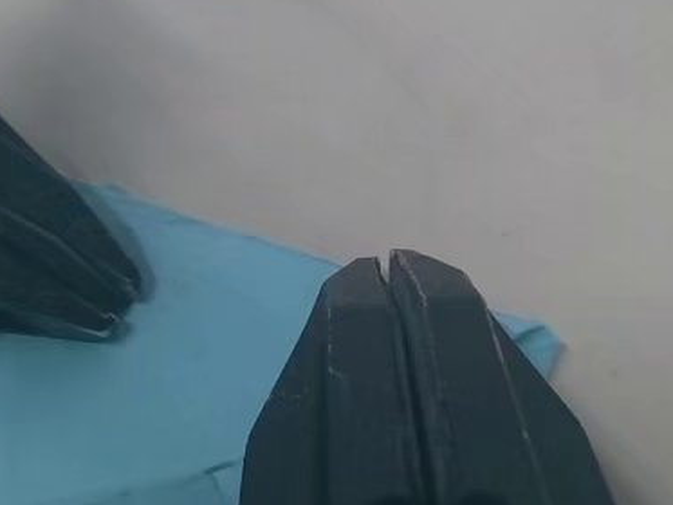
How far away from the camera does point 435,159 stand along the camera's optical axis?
4.56 inches

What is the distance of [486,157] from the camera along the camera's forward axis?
0.377 feet

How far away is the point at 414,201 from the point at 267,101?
3.4cm

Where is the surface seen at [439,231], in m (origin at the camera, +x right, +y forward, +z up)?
(0.016, 0.110, 0.003)

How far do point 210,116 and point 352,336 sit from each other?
6.7 centimetres

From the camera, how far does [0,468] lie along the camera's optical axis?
0.097 metres

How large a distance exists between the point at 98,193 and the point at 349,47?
0.052m

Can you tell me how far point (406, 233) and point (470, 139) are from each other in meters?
0.020

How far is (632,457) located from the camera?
0.091 meters

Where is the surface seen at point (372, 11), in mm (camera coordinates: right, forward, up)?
(7, 132, 46)

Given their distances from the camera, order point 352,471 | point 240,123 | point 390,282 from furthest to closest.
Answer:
1. point 240,123
2. point 390,282
3. point 352,471

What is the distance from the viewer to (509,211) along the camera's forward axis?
0.110 metres

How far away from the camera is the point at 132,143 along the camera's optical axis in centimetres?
12.5

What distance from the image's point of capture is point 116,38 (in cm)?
14.0

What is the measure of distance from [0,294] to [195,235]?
30 millimetres

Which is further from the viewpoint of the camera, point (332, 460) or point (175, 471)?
point (175, 471)

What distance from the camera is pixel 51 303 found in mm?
99

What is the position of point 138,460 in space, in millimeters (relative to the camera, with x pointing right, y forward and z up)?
(-26, 94, -27)

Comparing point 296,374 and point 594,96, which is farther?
point 594,96

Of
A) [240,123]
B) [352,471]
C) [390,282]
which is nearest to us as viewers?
[352,471]

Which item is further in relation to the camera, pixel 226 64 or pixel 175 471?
pixel 226 64

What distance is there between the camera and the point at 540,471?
0.062 metres

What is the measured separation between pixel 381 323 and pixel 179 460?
0.122 ft
